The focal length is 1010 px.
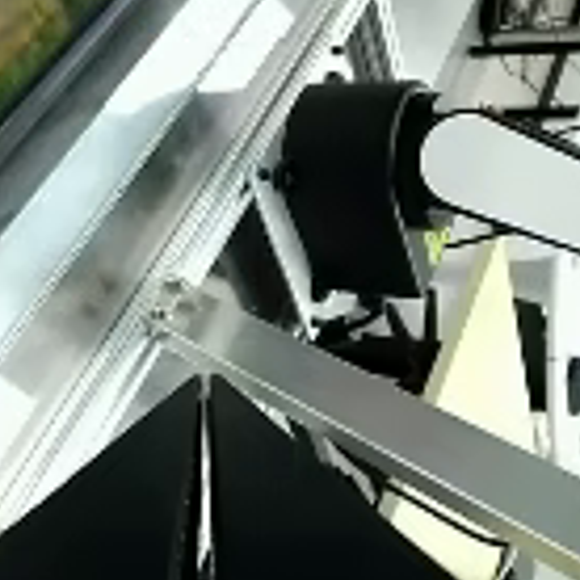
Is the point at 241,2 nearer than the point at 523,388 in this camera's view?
Yes

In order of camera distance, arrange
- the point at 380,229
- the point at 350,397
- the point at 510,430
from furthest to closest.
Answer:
the point at 510,430 → the point at 380,229 → the point at 350,397

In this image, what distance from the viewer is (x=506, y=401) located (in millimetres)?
1079

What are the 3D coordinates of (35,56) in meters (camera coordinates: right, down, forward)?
(-0.120, -0.111, 0.467)

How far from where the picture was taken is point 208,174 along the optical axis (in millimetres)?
579

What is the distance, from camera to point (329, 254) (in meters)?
0.643

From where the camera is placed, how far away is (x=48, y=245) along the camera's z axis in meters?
0.456

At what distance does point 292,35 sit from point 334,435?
332 millimetres

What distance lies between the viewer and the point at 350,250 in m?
0.633

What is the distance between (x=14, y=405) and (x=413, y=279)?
27.9 cm

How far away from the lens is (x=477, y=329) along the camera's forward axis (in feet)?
3.137

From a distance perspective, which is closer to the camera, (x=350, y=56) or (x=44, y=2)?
(x=44, y=2)

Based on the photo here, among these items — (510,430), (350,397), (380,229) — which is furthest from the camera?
(510,430)

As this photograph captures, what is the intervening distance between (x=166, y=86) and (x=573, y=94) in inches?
147.37

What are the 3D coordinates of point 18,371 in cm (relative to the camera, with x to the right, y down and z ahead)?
(-12.3, 3.7, 45.1)

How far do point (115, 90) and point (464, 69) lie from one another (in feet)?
9.205

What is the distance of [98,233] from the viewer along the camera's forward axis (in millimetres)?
495

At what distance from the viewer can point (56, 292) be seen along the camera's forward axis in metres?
0.469

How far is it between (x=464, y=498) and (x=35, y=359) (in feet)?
0.665

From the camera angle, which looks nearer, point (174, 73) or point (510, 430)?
point (174, 73)

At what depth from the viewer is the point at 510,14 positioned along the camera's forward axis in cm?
357.3

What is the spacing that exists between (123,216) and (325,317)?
0.733 ft

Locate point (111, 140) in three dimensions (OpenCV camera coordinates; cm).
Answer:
(-8.8, -7.4, 49.1)
